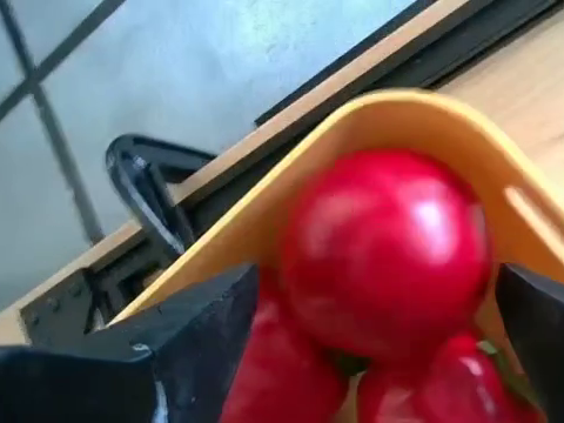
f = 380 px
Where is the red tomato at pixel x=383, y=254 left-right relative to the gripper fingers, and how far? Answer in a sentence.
Relative to the jaws, the side-to-side position of the red tomato at pixel x=383, y=254 is 0.2 cm to the right.
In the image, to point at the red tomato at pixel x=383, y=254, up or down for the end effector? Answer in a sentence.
As shown by the wrist cam, the gripper reaches the red tomato at pixel x=383, y=254 in aim by moving up.
